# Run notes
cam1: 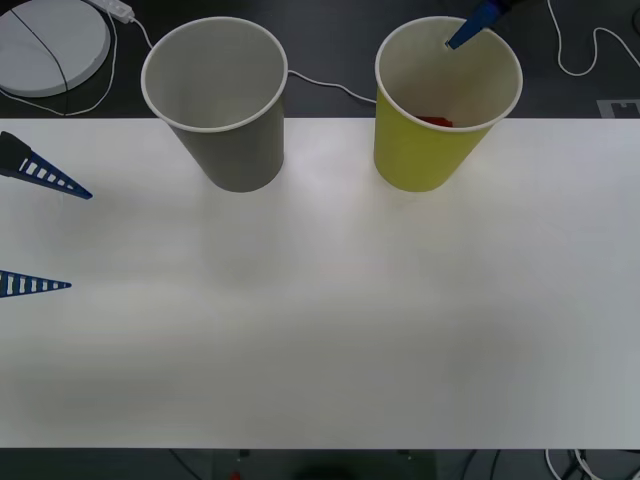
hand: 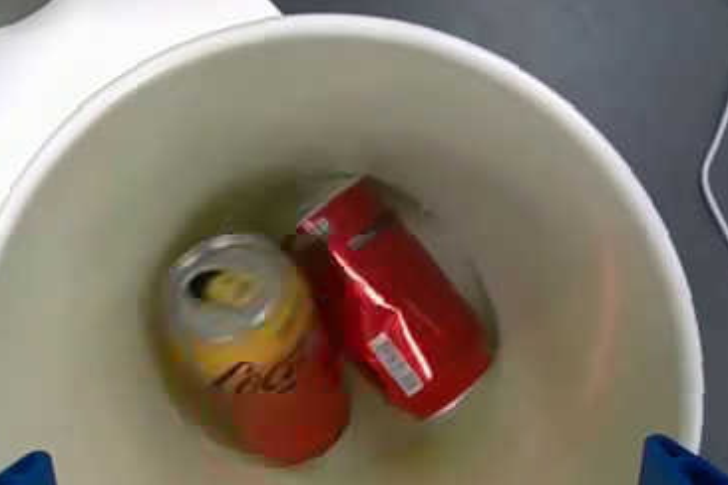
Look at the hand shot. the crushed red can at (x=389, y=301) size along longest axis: 11.8 centimetres.
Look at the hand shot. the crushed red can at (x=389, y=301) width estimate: 6.1 centimetres.
